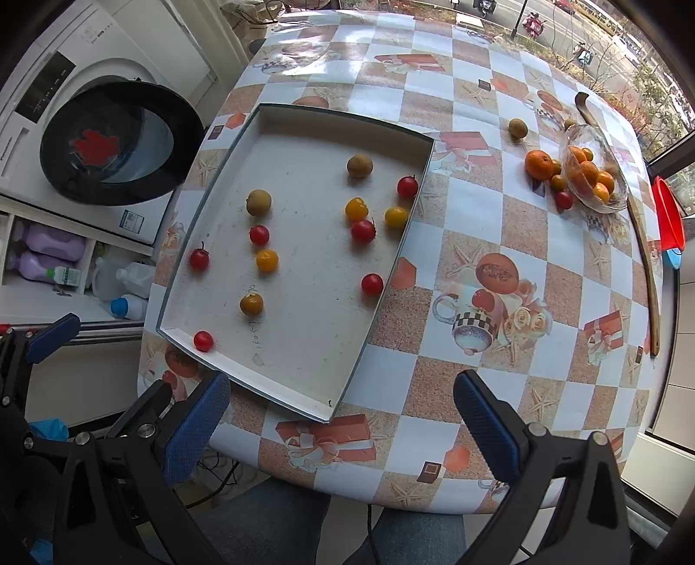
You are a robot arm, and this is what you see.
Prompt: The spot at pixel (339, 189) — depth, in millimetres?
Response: Close to 261mm.

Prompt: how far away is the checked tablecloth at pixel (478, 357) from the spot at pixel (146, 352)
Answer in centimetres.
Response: They're about 39.4cm apart.

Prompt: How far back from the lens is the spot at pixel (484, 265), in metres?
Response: Roughly 0.243m from the viewpoint.

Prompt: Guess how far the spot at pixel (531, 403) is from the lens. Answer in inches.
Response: I'd estimate 8.8in.

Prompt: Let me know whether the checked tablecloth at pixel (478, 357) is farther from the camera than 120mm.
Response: yes

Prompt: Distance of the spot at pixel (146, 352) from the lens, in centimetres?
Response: I'd say 27.7cm.

